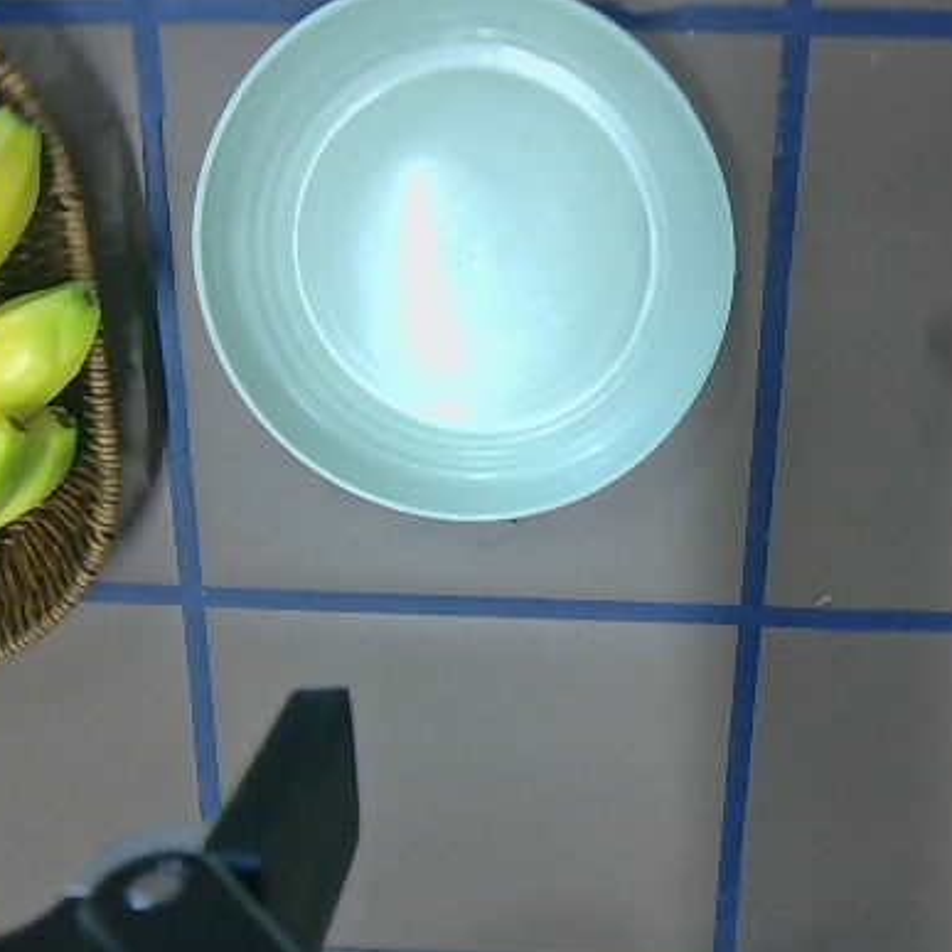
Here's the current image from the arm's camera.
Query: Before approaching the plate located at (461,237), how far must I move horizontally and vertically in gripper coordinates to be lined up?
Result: left by 3.0 inches, then up by 2.0 inches
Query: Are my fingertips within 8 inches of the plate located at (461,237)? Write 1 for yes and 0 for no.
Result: 0
